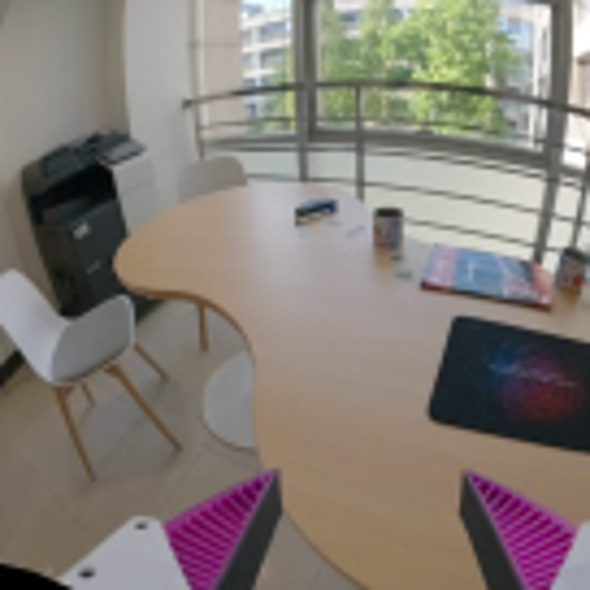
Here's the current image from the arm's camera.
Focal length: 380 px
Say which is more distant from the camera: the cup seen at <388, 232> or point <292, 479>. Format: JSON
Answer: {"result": "cup seen at <388, 232>"}
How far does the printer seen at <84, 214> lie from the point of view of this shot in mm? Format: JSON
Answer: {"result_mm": 1689}
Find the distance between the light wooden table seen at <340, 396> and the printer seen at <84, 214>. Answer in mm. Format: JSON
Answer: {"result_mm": 1743}
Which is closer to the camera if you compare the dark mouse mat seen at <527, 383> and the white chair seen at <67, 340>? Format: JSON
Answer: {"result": "dark mouse mat"}
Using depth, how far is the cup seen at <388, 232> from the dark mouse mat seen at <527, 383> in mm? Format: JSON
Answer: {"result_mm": 500}
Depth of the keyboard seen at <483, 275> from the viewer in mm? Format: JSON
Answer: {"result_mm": 744}
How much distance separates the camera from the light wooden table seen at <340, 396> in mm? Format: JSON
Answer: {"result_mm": 521}
